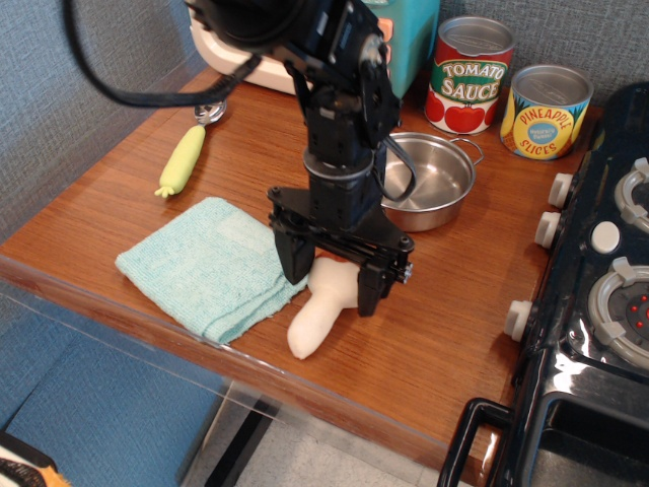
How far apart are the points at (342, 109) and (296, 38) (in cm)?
9.0
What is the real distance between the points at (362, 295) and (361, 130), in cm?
11.0
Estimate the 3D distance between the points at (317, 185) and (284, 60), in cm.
9.2
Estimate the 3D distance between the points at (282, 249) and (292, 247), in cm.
0.8
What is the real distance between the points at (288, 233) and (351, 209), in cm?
5.5
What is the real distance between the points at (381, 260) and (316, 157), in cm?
7.4
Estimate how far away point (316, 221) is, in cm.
37.3
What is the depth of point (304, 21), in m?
0.224
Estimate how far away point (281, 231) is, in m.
0.392
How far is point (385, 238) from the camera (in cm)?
36.1
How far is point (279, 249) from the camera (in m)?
0.405
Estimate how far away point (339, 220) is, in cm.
36.1
